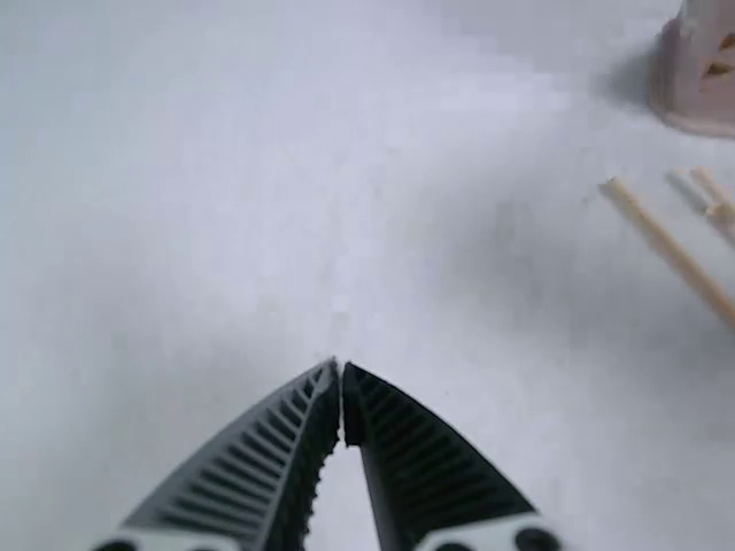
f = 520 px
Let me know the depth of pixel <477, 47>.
Maybe 24.8 centimetres.
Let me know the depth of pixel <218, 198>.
Maybe 23.7 centimetres.
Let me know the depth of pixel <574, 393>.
Maybe 18.8 centimetres.
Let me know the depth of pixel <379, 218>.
Maybe 22.3 centimetres.
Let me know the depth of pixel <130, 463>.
Maybe 20.1 centimetres.
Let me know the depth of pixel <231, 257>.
Maybe 22.6 centimetres.
